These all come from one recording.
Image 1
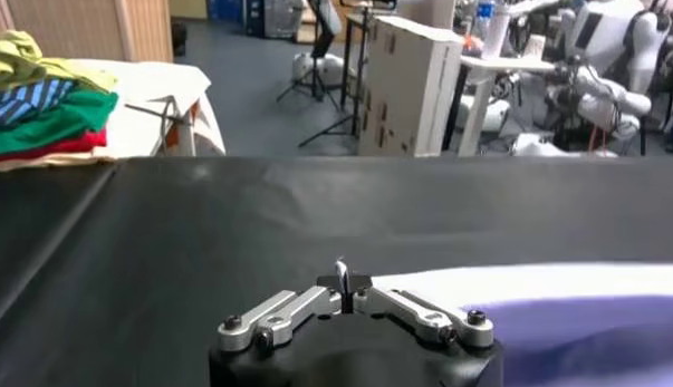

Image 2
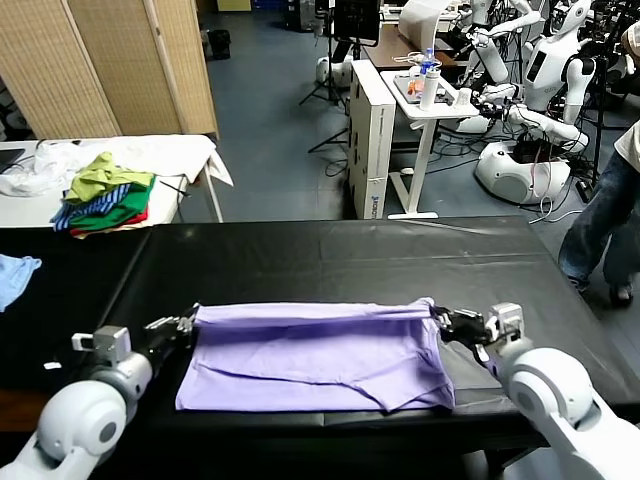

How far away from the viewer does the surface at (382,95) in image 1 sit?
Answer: 1.69 m
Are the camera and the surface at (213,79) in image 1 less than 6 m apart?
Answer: yep
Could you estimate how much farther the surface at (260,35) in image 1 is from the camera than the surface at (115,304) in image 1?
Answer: 5.51 m
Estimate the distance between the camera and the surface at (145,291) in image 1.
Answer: 0.33 m
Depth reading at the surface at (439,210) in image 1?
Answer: 0.48 m
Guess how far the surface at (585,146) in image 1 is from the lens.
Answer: 2.07 m
